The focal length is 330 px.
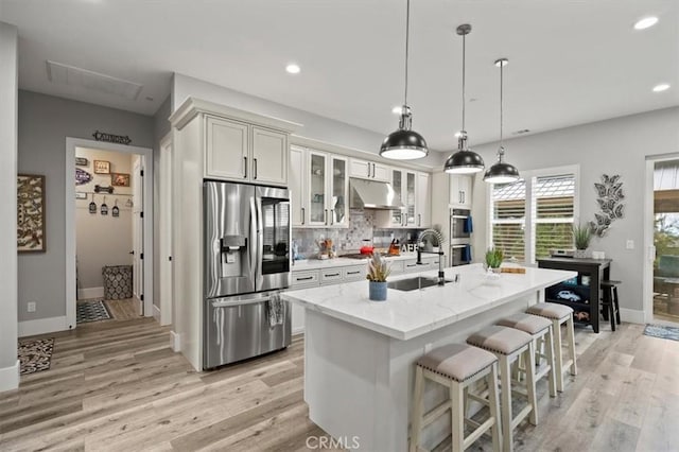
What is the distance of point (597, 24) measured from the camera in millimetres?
2594

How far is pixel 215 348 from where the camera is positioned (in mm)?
3070

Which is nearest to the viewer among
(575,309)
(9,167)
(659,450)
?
(659,450)

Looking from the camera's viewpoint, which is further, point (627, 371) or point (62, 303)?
point (62, 303)

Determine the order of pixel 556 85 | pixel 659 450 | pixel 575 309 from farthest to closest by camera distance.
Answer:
pixel 575 309, pixel 556 85, pixel 659 450

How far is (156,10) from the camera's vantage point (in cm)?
247

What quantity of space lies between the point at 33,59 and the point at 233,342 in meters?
3.38

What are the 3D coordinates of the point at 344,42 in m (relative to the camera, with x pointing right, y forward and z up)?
(0.04, 2.88, 1.62)

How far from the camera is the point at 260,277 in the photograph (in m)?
3.32

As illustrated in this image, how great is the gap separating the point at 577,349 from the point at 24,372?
220 inches

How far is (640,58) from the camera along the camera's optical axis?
3.11 meters

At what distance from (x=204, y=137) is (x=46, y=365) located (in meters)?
2.69

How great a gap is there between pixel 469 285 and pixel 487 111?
119 inches

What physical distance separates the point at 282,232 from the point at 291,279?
56cm

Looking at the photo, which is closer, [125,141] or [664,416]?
[664,416]

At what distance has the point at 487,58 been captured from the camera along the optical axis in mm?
3125

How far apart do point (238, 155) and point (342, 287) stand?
67.5 inches

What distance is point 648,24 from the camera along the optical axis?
2588 mm

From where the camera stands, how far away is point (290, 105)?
436 cm

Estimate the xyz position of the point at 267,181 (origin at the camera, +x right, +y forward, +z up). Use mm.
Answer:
(-754, 3439, 464)

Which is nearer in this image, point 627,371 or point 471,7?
point 471,7

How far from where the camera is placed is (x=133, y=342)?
3.82m

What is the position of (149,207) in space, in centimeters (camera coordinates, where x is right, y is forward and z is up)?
(-278, 476, 27)
